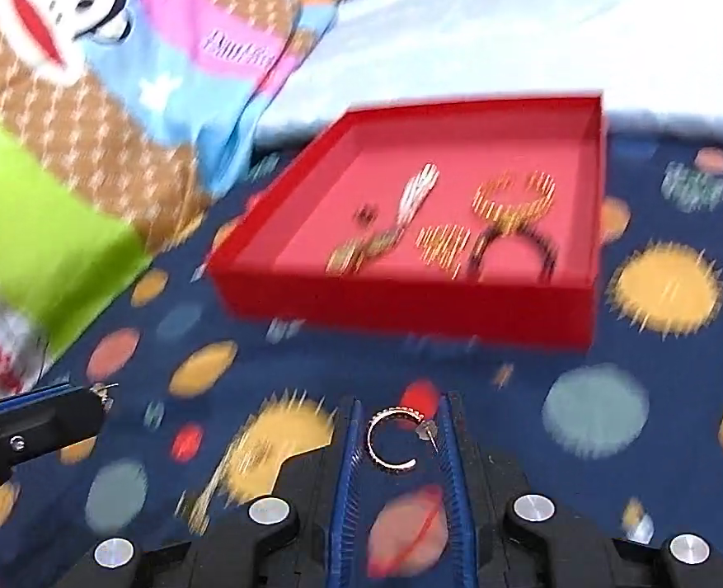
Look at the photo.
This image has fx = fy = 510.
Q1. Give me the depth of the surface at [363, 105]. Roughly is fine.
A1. 466 mm

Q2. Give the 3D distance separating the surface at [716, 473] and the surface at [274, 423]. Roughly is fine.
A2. 227 mm

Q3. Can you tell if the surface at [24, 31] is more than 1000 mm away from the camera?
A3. No

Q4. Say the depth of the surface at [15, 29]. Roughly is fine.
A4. 428 mm

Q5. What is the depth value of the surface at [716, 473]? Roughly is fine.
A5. 175 mm

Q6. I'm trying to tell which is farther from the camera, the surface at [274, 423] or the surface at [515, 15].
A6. The surface at [515, 15]

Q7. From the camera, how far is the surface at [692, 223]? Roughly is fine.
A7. 292 mm

